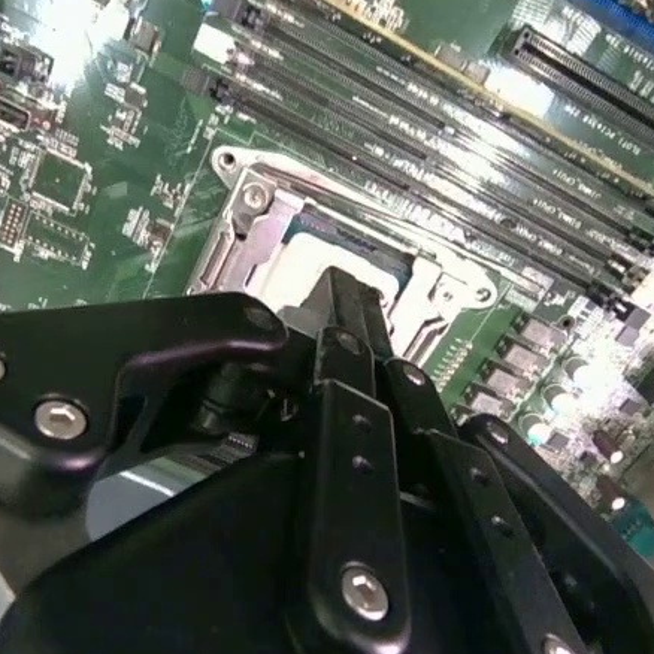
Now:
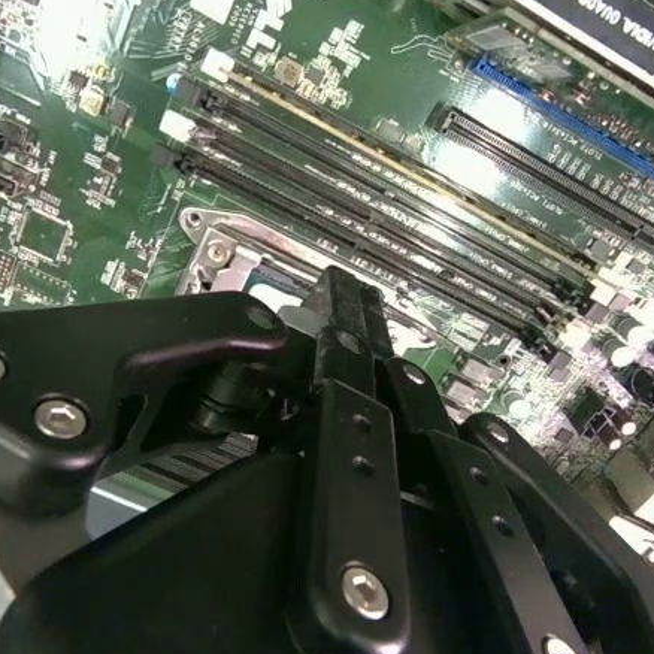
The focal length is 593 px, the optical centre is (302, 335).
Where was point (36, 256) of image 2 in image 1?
[50, 204]
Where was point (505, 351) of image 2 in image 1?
[569, 312]
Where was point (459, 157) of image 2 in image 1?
[527, 87]
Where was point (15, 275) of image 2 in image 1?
[27, 226]
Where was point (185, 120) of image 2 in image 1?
[224, 36]
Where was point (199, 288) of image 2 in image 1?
[232, 241]
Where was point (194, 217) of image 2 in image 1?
[228, 158]
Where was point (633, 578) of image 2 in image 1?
on the gripper
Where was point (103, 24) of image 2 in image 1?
out of view
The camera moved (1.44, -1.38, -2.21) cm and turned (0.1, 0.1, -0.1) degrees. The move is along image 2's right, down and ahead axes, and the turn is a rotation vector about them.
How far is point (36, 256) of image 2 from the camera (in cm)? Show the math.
In image 1: (50, 204)
Lens distortion: small
Without the rotation = (50, 204) rotated by (-0.1, -0.1, 0.1) degrees = (49, 205)
Shift in y = 205 - 256 = -51 px
Pixels from centre = 205 - 335 = -130 px
Depth = (focal length * move down - pixels from centre * move ahead) / shift = (593 * (-1.38) - (-130) * (-2.21)) / (-51) = (-818.34 - 287.3) / (-51) = -1105.64 / (-51) = 21.7 cm
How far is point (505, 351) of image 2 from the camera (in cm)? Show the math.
In image 1: (569, 312)
Lens distortion: small
Without the rotation = (569, 312) rotated by (-0.1, -0.1, 0.1) degrees = (568, 314)
Shift in x = 568 - 505 = 63 px
Pixels from centre = 568 - 302 = 266 px
Depth = (focal length * move right - pixels from centre * move ahead) / shift = (593 * 1.44 - 266 * (-2.21)) / 63 = (853.92 - (-587.86)) / 63 = 1441.78 / 63 = 22.9 cm
